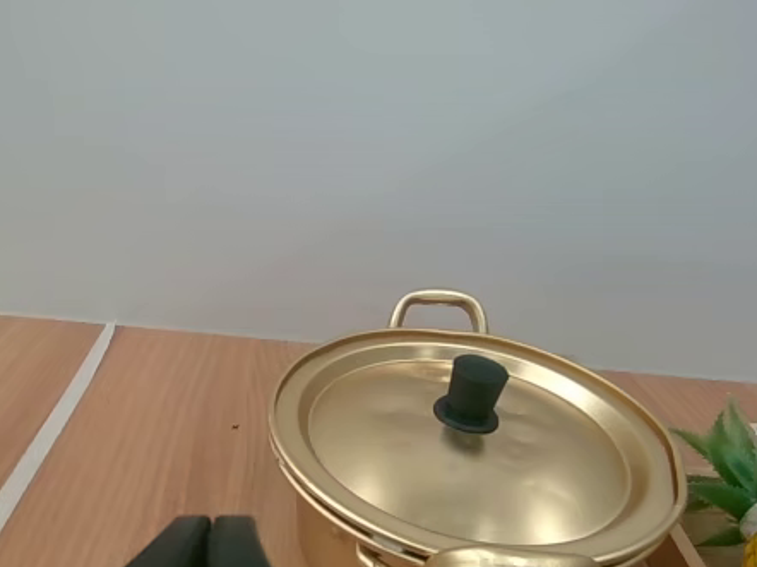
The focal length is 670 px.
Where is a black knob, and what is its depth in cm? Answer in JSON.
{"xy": [471, 393], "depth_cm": 26.8}
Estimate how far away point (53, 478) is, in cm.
34.7
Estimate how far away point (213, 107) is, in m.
0.417
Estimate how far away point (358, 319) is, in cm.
48.6
